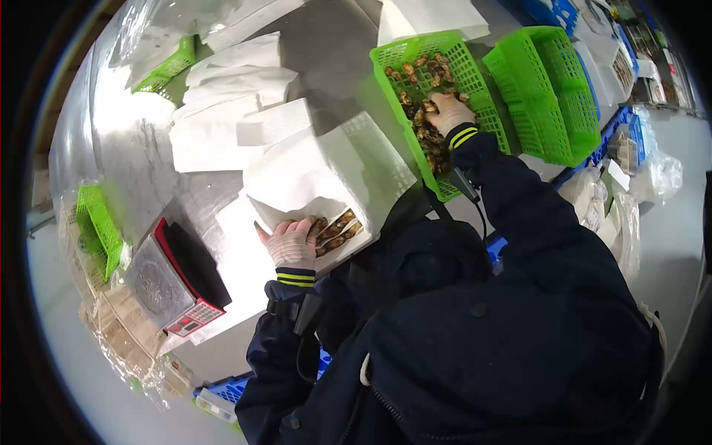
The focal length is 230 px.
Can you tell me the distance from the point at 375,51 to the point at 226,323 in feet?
2.699

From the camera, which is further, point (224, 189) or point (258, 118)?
point (224, 189)

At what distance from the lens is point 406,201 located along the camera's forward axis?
526 mm

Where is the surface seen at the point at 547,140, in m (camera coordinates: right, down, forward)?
(0.422, -0.198, 0.404)

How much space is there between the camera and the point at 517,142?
0.530 m

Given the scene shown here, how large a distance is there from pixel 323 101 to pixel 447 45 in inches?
13.36

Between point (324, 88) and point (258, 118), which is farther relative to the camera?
point (324, 88)

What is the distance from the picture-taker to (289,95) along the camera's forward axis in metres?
0.441

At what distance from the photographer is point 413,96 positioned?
467 mm

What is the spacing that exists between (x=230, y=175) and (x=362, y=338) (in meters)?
0.465

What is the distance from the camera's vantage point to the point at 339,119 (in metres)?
0.468

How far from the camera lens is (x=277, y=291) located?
33.6cm

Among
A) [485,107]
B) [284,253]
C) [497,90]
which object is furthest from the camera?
[497,90]

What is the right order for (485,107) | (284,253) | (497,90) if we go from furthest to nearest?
(497,90)
(485,107)
(284,253)

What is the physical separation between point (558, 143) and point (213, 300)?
38.21 inches

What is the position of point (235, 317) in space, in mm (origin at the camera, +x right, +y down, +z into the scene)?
(-414, 287, 555)

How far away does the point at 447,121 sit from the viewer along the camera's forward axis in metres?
0.390

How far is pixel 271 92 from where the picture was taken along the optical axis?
398mm

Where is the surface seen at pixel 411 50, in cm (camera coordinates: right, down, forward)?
(8.4, -37.3, 38.5)

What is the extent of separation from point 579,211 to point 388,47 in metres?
1.614

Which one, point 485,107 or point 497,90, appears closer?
point 485,107

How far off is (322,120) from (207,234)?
1.362 feet

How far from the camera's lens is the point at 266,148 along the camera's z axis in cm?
39.0
